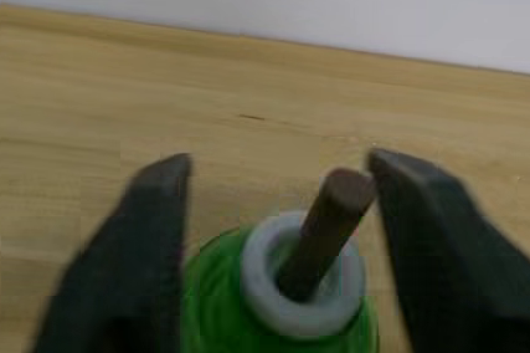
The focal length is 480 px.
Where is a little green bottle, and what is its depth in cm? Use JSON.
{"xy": [278, 339], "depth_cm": 8.0}
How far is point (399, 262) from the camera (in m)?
0.085
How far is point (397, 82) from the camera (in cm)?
25.8
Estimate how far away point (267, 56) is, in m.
0.253
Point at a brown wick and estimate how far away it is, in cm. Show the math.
Pixel: (323, 229)
Edges: (282, 294), (360, 172)
Size in the image = √((360 − 282)² + (294 − 172)²) = 145 px
Actual size ≈ 2.4 cm
Depth = focal length × actual size ÷ size in the image = 480 × 2.4 ÷ 145 = 7.9 cm
